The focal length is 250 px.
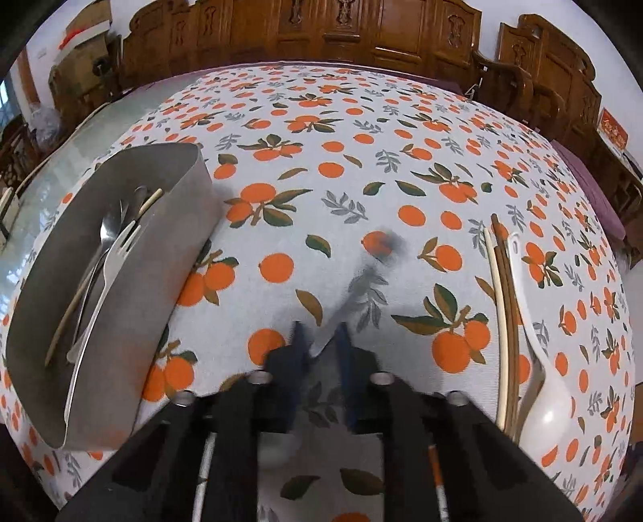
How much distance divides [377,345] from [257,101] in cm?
34.4

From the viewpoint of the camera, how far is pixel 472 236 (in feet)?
0.546

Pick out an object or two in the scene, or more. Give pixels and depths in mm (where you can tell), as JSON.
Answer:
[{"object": "metal spoon", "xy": [362, 281], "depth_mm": 146}, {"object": "white ceramic spoon", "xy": [549, 408]}, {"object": "tray", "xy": [161, 257], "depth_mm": 115}]

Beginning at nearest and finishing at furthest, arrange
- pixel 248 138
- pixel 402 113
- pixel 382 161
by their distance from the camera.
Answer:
pixel 382 161 < pixel 248 138 < pixel 402 113

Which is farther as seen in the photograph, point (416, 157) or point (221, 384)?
point (416, 157)

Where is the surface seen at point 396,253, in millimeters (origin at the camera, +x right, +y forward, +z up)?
(50, 156, 11)

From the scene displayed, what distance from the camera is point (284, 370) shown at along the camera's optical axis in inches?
3.39

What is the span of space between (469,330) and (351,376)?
9.3cm

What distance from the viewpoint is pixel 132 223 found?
16.3cm

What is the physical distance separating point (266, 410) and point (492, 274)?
0.172 m

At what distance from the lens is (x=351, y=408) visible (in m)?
0.072

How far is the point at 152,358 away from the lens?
11.5cm

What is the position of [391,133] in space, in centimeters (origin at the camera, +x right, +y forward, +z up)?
(7.9, 23.8, 15.4)

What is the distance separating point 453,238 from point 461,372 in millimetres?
97

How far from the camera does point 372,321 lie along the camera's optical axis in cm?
13.4

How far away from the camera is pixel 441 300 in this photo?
140mm

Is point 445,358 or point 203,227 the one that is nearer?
point 445,358

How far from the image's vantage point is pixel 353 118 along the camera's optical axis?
254mm
